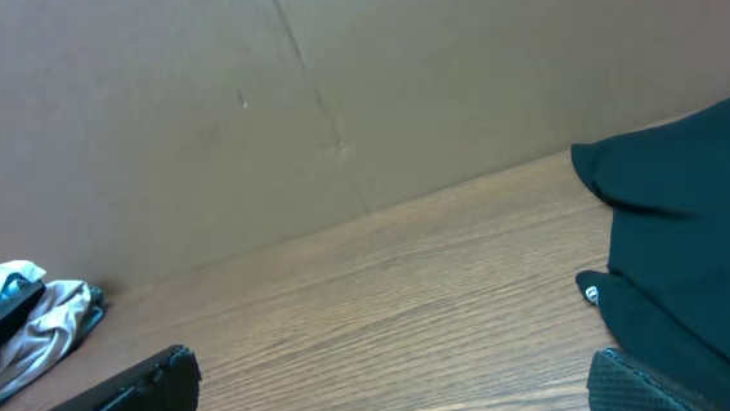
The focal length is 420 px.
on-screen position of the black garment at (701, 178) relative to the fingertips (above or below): above
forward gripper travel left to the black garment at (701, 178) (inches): 12
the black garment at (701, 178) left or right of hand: right
